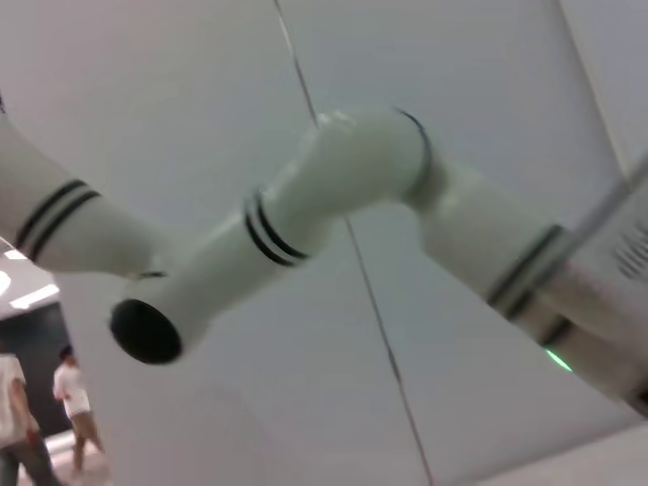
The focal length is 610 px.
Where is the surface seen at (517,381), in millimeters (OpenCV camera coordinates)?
(255, 187, 842)

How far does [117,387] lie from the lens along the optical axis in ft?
2.760

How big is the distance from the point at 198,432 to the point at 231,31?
1.828 ft

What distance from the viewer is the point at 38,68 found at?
0.865 m

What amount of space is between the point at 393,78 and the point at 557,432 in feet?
1.754

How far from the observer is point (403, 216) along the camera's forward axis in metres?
0.853

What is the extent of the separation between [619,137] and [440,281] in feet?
1.035

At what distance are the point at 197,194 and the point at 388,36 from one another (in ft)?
1.140

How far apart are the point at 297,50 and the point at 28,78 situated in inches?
14.82

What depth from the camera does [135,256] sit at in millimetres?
477

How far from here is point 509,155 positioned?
864 mm

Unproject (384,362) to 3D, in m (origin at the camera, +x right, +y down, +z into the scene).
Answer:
(0.073, 0.163, 0.843)

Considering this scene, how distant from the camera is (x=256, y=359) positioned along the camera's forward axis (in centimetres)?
84.4

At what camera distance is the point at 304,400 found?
0.842 metres

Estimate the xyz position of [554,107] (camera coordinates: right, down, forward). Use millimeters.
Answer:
(313, -191, 866)

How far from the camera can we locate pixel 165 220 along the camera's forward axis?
853 mm

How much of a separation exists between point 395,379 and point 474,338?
0.122 metres

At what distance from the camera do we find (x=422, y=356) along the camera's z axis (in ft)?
2.768
